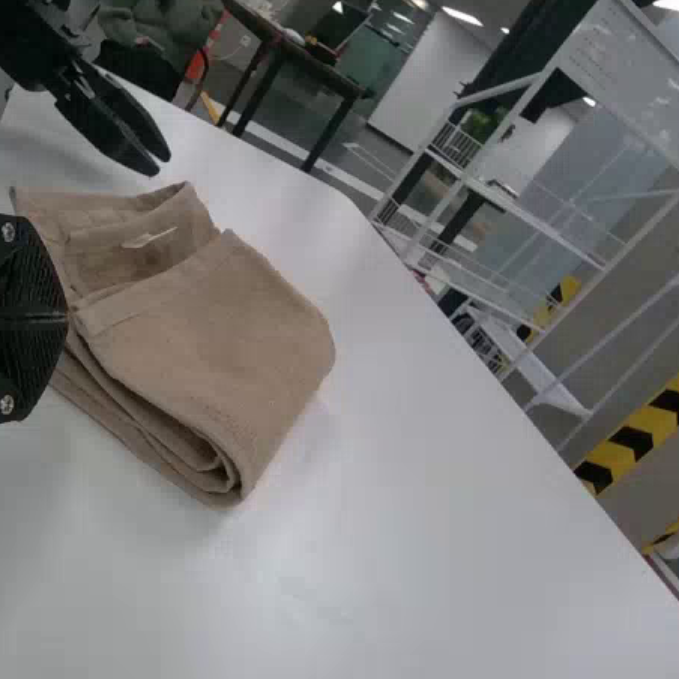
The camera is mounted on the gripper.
Q: How far off is the towel near (199,355) from whoever took this picture? Answer in a sentence.
A: The camera is 34.4 centimeters from the towel near (199,355).
Q: width of the towel near (199,355)? Tell me briefly.
A: 20.6 centimeters, roughly.
